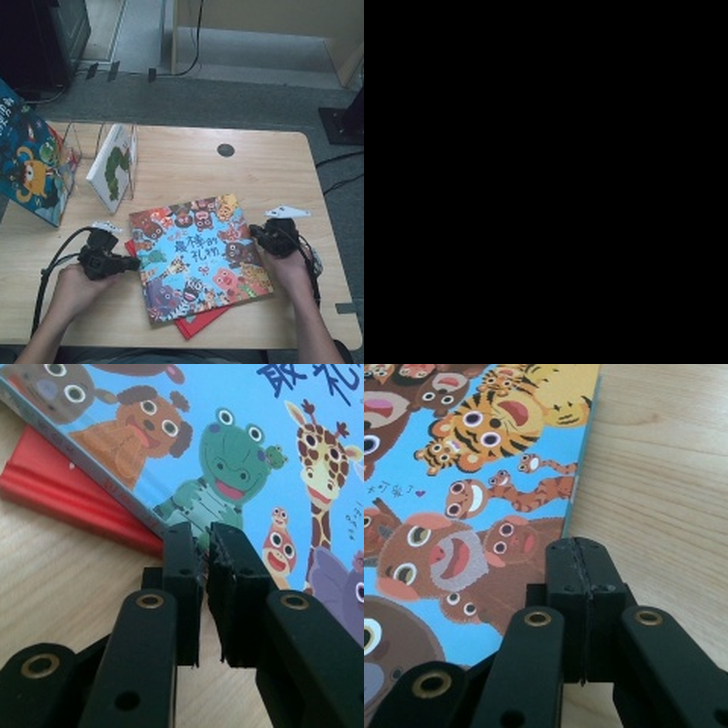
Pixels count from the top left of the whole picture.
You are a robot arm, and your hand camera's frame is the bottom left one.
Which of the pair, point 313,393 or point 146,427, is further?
point 313,393

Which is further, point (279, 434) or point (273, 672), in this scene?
point (279, 434)

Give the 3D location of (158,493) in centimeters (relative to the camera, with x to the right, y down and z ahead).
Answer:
(-0.8, -1.6, 10.4)

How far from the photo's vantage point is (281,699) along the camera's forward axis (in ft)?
0.224

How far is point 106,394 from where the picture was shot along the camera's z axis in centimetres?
10.4

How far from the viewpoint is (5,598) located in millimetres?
99

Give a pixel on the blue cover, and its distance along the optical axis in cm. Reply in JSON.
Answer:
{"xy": [241, 455], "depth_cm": 13.6}

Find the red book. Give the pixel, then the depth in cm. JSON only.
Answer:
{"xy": [67, 491], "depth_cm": 10.6}

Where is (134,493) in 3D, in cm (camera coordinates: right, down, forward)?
(-1.6, -1.7, 10.9)

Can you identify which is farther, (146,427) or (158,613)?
(146,427)

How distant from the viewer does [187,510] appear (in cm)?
10.9

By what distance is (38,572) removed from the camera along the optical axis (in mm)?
106

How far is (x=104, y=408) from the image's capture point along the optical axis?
0.102 m

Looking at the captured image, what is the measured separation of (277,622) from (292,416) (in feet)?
0.429

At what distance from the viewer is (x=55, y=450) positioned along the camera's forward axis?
0.107 m

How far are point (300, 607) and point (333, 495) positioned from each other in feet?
0.373

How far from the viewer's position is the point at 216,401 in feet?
0.448

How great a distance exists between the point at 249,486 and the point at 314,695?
0.310 ft

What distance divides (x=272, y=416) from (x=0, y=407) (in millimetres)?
116
